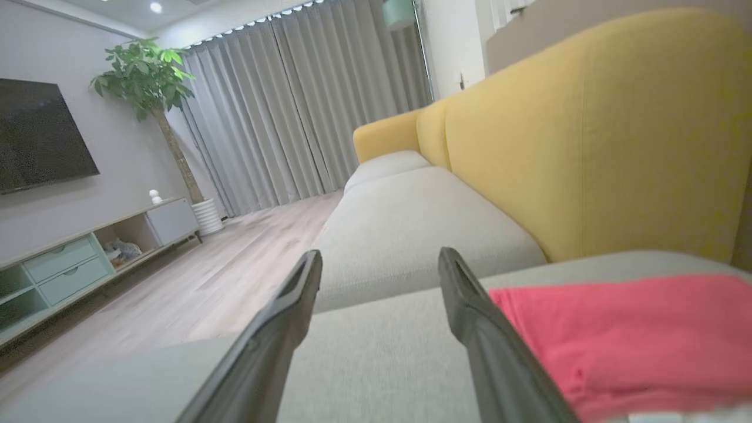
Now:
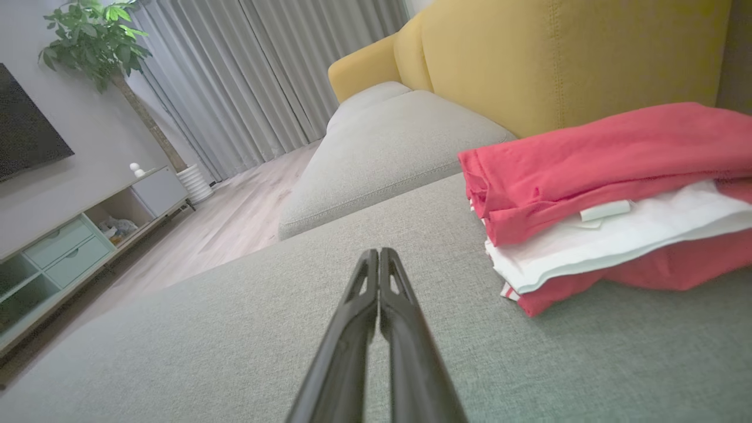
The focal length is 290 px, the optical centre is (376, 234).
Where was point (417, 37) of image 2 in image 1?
[441, 118]
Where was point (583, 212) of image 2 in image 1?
[631, 417]
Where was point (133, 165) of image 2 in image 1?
[152, 192]
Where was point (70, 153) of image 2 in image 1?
[96, 172]
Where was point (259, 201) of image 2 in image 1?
[266, 245]
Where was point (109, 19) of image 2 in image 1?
[163, 60]
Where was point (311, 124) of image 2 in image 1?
[329, 176]
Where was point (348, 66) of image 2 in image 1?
[372, 132]
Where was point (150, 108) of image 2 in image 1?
[181, 141]
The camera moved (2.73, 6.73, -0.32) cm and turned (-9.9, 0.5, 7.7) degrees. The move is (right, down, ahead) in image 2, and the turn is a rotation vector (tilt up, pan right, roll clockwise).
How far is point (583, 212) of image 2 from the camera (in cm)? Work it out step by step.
In image 1: (631, 417)
Lens distortion: too large to triangulate
Estimated depth ~ 17.0 cm
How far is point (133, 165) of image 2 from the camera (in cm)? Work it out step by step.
In image 1: (152, 192)
Lens distortion: small
Corrected for the turn = (152, 192) rotated by (9.9, -0.5, -7.7) degrees = (133, 171)
Parallax in y = 171 - 165 = 6 px, too small to triangulate
Estimated depth ~ 252.7 cm
